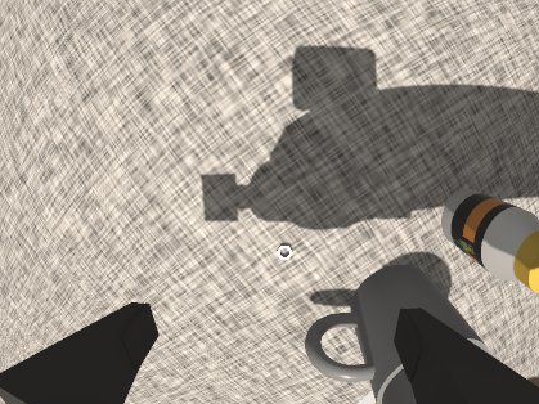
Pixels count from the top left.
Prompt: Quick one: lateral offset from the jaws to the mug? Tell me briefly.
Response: For the mug: 0.053 meters right.

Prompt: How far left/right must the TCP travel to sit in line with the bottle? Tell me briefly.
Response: 0.117 meters right, more or less.

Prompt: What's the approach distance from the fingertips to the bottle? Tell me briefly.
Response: 0.045 meters or so.

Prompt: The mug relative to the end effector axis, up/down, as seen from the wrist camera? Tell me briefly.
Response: A correction of 0.048 meters down.

